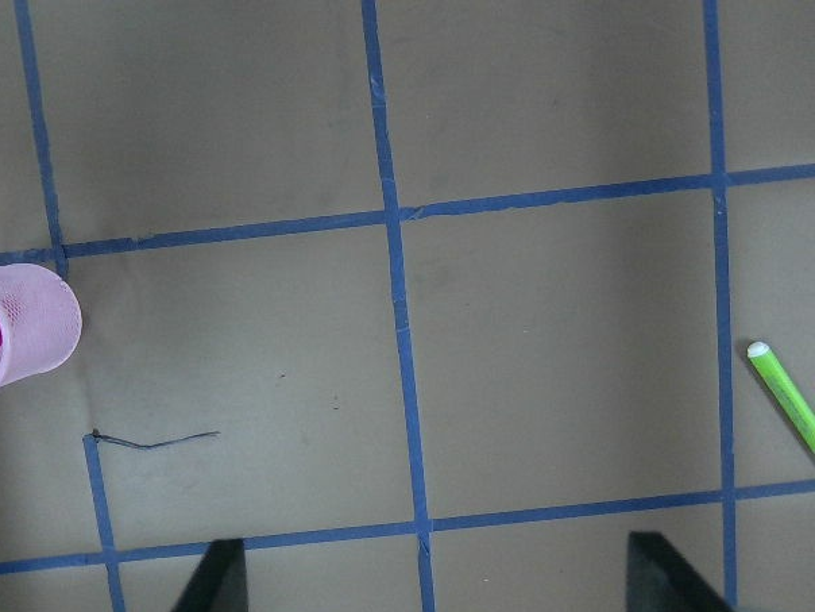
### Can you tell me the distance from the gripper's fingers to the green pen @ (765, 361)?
39.9 cm.

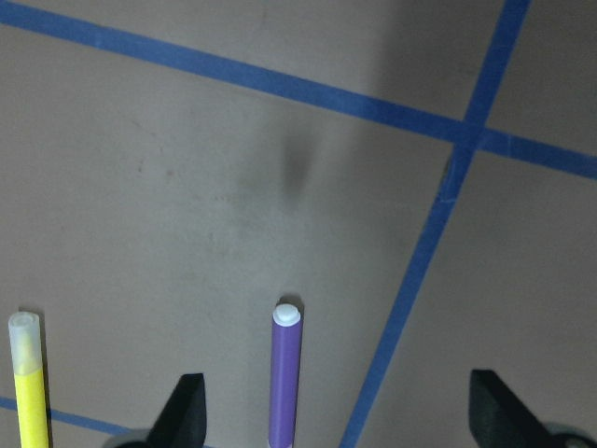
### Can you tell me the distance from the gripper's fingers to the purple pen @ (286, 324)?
6.9 cm.

